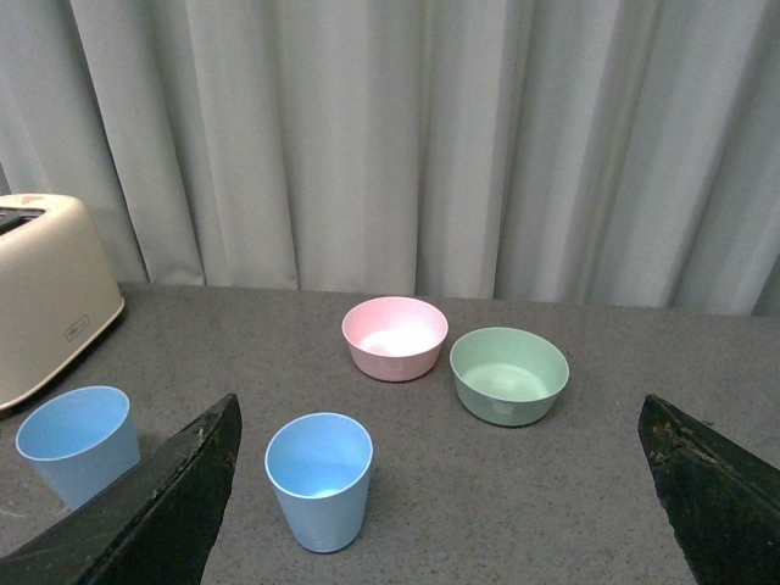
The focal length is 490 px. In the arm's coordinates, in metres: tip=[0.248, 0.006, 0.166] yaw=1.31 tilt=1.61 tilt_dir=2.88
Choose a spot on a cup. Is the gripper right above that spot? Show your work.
Cup: pixel (318, 456)
Going straight down, the gripper lands: below the image
Error right in the image ≈ -0.074 m
Error up in the image ≈ 0.208 m
Image right, in the arm's axes = (cos(yaw), sin(yaw)) = (cos(1.31), sin(1.31)) = (0.258, 0.966)
Image up, in the arm's axes = (-sin(yaw), cos(yaw)) = (-0.966, 0.258)
Move = error right × image right + error up × image up = -0.074 × (0.258, 0.966) + 0.208 × (-0.966, 0.258) = (-0.220, -0.018) m
Goal = tip + move = (0.248, 0.006) + (-0.220, -0.018) = (0.028, -0.012) m
Length of the move = √((-0.220)² + (-0.018)²) = 0.221 m
Lined up (within 0.02 m)? 0.221 ≥ 0.02, so no
